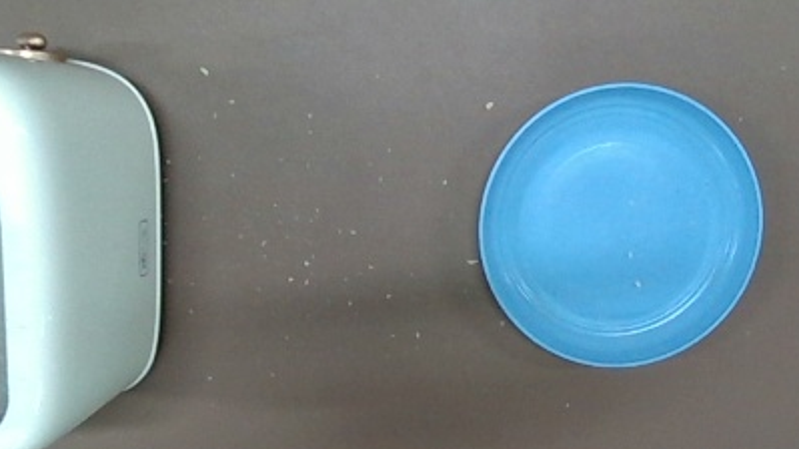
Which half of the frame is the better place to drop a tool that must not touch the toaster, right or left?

right

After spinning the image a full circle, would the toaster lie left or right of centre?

left

